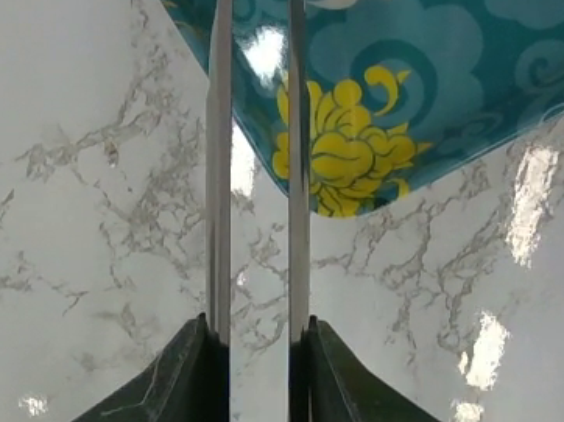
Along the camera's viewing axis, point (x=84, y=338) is 241 millimeters out.
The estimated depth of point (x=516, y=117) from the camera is 179 millimeters.
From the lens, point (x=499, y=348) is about 208 millimeters away.
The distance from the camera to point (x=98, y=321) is 237 millimeters.
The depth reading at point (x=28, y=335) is 246 millimeters.
